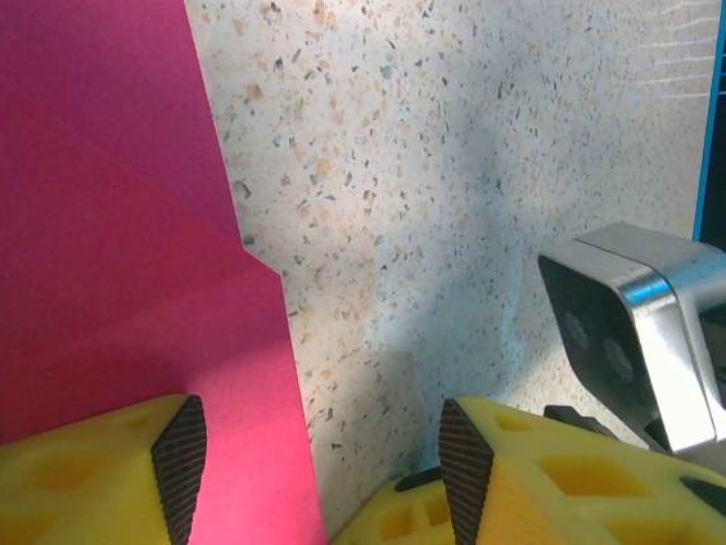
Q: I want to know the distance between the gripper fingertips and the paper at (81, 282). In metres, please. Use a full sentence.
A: Right now, the paper at (81, 282) is 0.049 m from the gripper tips.
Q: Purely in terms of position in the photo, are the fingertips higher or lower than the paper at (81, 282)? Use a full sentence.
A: The fingertips are lower in the photo.
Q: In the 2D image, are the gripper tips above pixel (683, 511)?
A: Yes.
